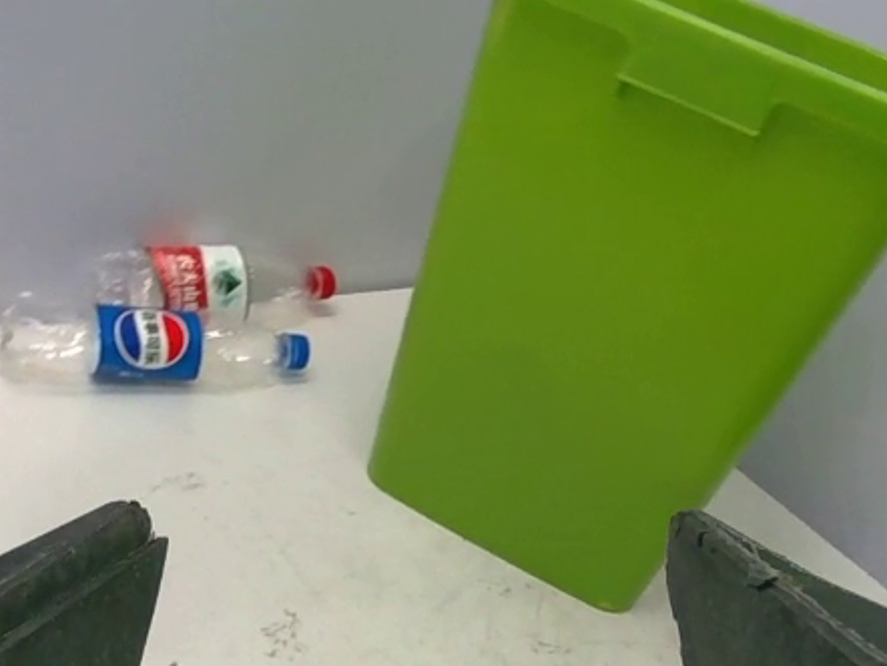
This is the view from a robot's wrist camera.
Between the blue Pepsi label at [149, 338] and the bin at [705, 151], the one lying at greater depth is the blue Pepsi label.
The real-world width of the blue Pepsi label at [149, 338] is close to 74 millimetres.
